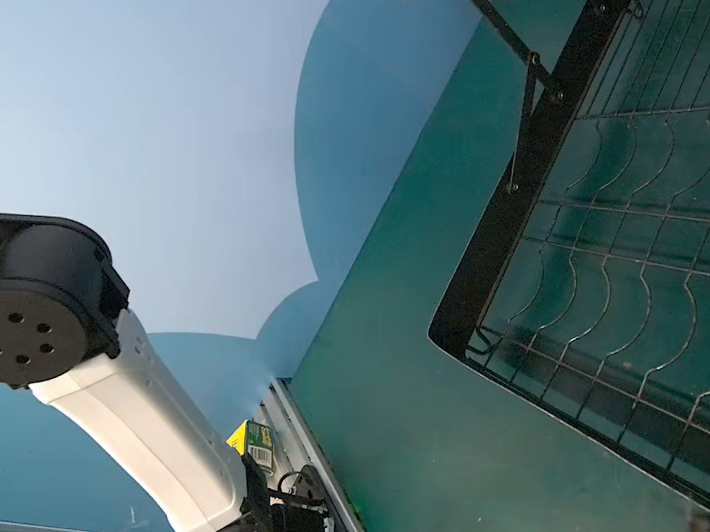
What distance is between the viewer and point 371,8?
0.740m

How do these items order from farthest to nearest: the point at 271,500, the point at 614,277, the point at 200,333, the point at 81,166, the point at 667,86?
the point at 200,333, the point at 81,166, the point at 271,500, the point at 667,86, the point at 614,277

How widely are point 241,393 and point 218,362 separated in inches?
2.46

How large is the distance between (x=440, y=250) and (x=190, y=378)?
430 millimetres

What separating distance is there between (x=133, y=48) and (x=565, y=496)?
0.674 metres

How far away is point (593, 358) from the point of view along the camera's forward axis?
35.1 centimetres

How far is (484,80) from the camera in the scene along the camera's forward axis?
0.681 meters

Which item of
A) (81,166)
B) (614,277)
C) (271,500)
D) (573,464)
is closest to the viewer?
(573,464)

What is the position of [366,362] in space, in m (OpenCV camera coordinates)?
(0.021, 0.117, 0.632)

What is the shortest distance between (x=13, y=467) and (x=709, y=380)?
0.833 m

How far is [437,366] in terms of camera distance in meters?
0.511

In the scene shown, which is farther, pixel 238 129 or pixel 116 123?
pixel 238 129

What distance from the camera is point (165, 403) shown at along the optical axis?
36.7 cm

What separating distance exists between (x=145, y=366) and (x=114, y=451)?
2.46 inches

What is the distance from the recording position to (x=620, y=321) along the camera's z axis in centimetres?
34.3

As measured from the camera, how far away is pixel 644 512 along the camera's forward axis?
0.278 meters

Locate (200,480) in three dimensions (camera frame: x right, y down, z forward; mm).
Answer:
(-111, 153, 397)

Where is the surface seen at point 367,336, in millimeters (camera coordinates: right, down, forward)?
(24, 87, 654)

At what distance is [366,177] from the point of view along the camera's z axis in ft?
2.600

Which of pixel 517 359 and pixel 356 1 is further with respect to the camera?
pixel 356 1

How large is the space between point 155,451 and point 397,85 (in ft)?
1.956

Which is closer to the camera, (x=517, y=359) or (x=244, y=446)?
(x=517, y=359)

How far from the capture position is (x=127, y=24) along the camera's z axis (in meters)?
0.659
